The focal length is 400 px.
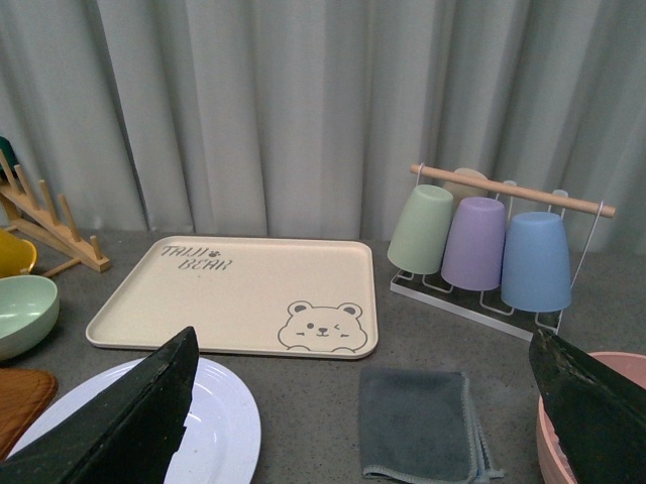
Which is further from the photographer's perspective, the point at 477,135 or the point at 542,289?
the point at 477,135

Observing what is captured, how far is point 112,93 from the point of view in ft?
2.19

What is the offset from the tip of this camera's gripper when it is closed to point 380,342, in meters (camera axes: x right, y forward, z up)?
(0.066, 0.426, -0.103)

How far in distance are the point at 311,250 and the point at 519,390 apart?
401 millimetres

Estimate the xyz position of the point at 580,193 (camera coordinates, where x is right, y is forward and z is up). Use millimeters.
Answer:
(473, 734, 99)

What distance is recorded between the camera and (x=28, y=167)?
28.15 inches

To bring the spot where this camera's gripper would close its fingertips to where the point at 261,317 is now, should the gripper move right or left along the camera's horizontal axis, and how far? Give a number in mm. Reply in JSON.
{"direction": "left", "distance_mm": 95}

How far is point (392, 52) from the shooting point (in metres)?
0.62

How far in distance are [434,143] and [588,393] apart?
26.67 inches

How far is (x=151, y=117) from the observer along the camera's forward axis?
65.7 cm

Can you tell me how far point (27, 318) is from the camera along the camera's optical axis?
0.54m

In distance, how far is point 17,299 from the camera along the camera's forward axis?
54.4 centimetres

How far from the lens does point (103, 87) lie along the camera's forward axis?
0.65 m

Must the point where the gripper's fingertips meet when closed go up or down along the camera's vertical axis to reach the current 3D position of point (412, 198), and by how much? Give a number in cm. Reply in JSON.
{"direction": "up", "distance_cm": 9.0}

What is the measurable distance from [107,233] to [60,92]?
26.6 centimetres

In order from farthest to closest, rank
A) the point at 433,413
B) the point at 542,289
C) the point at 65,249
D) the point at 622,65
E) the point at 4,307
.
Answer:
1. the point at 65,249
2. the point at 622,65
3. the point at 4,307
4. the point at 542,289
5. the point at 433,413

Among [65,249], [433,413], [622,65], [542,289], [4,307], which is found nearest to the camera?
[433,413]

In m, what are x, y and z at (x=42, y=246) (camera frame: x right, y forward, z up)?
(-0.519, 0.736, 0.001)

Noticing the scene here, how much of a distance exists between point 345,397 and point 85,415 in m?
0.41

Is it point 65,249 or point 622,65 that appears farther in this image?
point 65,249

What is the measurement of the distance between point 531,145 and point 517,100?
0.265 feet

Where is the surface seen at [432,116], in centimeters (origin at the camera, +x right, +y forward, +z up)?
(18.1, 66.6, 21.7)

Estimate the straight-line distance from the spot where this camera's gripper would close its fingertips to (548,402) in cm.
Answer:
4.7

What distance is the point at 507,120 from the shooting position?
2.289 ft

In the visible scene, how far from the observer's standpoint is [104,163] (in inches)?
27.90

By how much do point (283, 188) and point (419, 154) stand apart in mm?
245

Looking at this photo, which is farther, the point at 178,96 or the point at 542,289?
the point at 178,96
